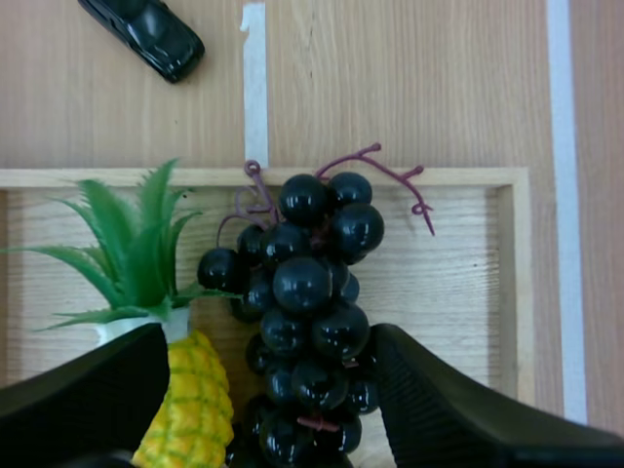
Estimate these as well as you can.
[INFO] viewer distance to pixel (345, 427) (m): 0.143
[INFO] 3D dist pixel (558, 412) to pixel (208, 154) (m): 0.230
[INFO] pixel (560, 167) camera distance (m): 0.200
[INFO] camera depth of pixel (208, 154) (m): 0.198
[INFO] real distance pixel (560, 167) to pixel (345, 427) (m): 0.172
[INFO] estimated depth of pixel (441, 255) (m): 0.190
